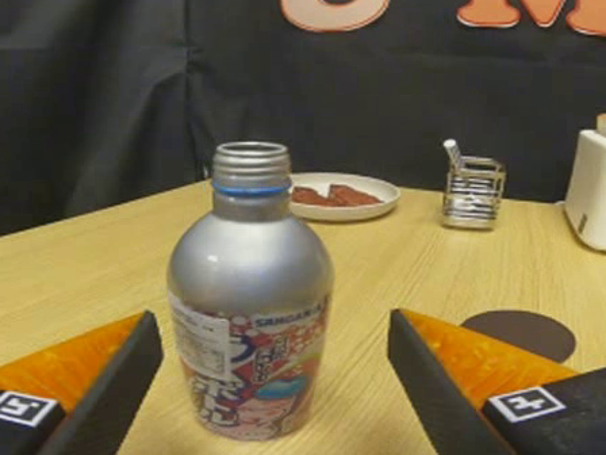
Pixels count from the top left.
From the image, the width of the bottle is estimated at 2.6 inches.
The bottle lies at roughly 6.4 inches from the camera.
